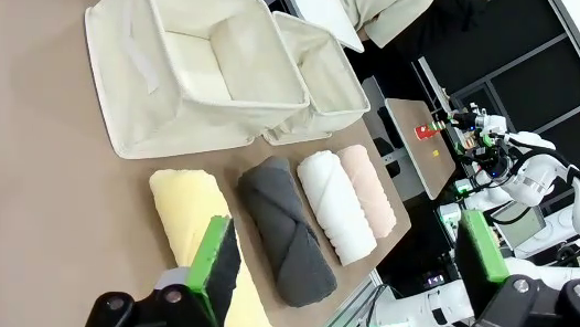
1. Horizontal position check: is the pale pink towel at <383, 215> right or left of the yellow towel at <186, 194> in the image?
right
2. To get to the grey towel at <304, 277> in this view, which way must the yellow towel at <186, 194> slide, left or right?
right
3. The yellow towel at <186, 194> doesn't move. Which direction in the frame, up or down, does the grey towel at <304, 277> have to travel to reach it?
up
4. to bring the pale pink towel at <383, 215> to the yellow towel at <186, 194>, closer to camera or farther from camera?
closer
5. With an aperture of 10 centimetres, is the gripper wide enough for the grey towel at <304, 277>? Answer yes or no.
yes
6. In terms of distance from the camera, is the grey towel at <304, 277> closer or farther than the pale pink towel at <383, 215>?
closer
